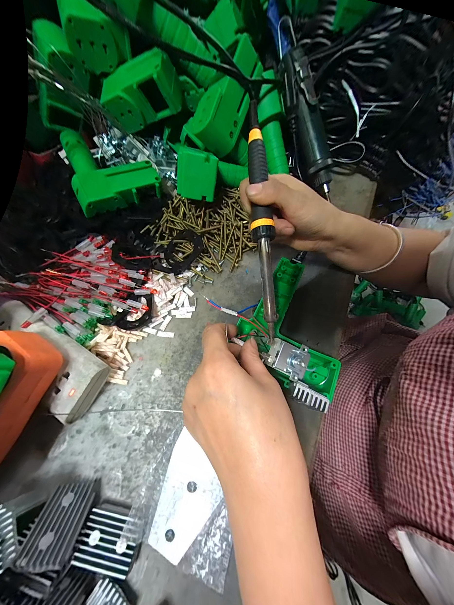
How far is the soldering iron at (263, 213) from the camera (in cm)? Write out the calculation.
Opposite edges: (255, 99), (268, 329)
True span parallel to the image plane ≈ 23.9 cm
Span in pixels = √((268 - 255)² + (329 - 99)²) = 230 px
Focal length ≈ 190 px
Depth = focal length × true span / span in pixels = 190 × 23.9 / 230 = 19.7 cm
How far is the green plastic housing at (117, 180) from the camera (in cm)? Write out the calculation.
Opposite edges: (65, 129), (90, 217)
True span parallel to the image plane ≈ 14.1 cm
Span in pixels = √((90 - 65)² + (217 - 129)²) = 91 px
Depth = focal length × true span / span in pixels = 190 × 14.1 / 91 = 29.4 cm
